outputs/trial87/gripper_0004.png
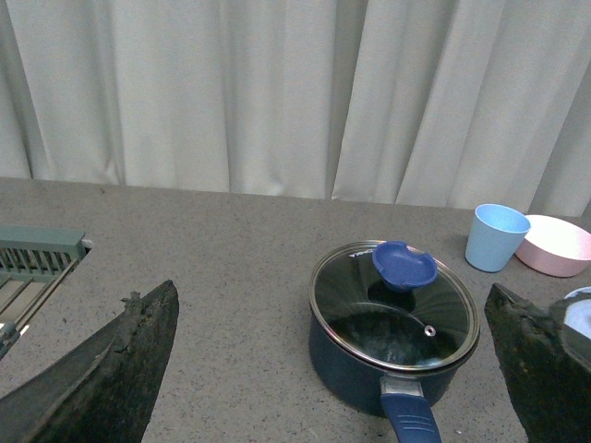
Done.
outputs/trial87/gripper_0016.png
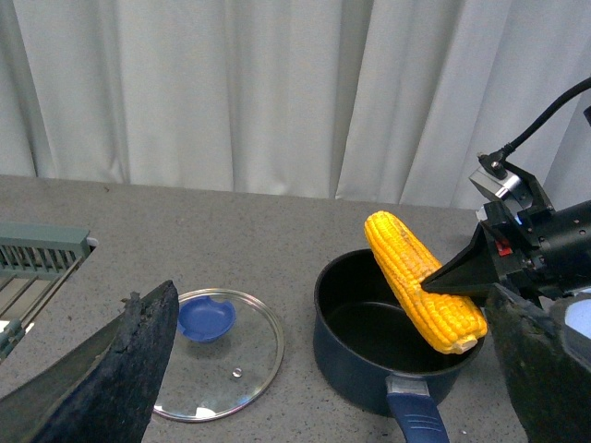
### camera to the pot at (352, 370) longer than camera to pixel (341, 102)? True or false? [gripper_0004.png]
false

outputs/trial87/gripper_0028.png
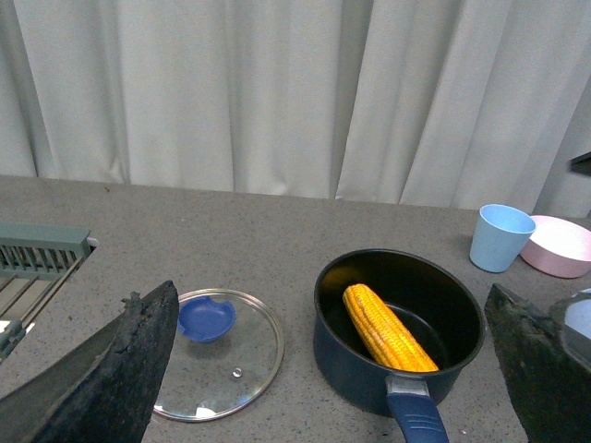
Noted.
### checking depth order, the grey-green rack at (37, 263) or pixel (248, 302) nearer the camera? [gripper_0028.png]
pixel (248, 302)

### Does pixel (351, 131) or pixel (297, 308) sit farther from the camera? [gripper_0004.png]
pixel (351, 131)

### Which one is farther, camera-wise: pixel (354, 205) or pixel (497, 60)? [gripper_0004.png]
pixel (354, 205)

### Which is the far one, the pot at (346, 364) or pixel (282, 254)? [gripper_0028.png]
pixel (282, 254)

